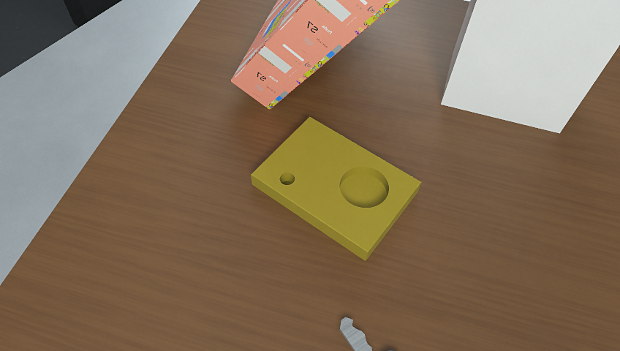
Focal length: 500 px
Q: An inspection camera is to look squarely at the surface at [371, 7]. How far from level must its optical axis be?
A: 0 degrees
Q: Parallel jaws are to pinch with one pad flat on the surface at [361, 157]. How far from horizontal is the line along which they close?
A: 90 degrees
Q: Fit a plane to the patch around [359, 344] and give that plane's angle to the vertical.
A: 90 degrees
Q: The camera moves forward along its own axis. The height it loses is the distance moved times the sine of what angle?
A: 55 degrees
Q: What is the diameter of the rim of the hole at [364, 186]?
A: 0.03 m
